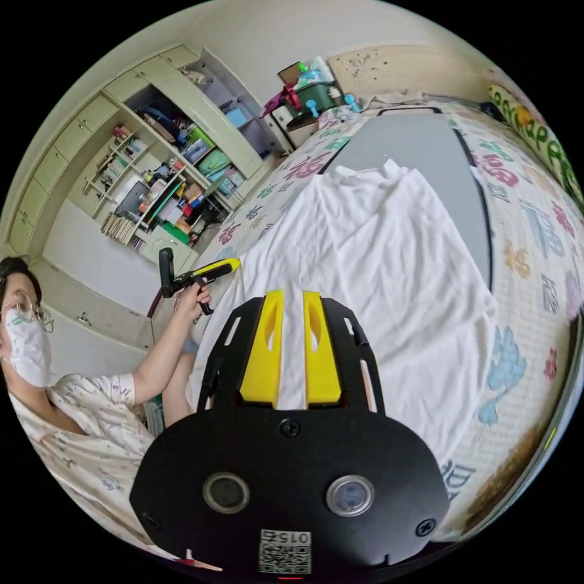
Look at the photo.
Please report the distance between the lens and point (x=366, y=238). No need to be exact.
1 ft.

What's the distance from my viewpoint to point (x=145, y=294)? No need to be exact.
9 ft.

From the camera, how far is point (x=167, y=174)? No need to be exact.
6 ft.

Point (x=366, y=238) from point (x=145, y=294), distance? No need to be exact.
13 ft.

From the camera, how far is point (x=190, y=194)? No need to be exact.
7 ft.

